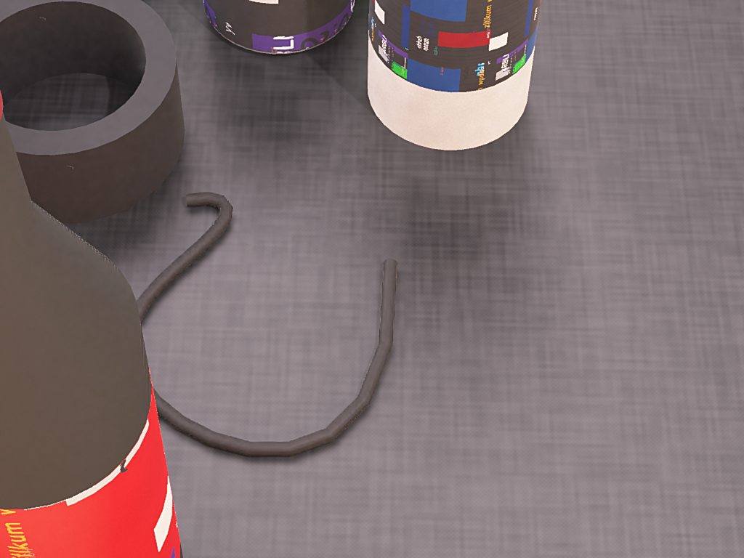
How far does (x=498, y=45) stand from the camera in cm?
70.2

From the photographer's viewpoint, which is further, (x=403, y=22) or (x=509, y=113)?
(x=509, y=113)

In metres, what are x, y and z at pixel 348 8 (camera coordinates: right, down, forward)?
(-0.011, -0.130, 0.786)

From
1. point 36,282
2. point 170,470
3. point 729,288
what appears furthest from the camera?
point 729,288

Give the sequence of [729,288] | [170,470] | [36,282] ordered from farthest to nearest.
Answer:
1. [729,288]
2. [170,470]
3. [36,282]

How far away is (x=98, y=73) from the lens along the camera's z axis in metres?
0.775

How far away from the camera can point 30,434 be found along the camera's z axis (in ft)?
1.474

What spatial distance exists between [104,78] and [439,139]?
0.163 m

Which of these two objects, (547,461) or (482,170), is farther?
(482,170)

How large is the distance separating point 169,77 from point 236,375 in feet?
0.444

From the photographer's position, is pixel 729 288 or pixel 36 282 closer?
pixel 36 282

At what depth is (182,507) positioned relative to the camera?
0.647 m

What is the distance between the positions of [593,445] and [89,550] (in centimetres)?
23.7

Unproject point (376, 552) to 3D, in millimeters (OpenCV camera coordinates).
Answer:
(2, 107, 638)

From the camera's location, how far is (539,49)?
79.1 cm

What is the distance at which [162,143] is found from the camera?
72.2cm

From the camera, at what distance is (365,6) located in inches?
31.69

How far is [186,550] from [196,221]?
159 mm

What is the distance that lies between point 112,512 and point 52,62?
32.3 centimetres

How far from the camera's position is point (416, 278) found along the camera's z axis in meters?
0.712

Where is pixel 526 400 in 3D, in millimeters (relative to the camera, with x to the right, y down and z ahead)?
(64, 50, 678)

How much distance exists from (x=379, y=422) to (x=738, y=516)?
14.8cm

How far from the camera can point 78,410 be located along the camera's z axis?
17.85 inches
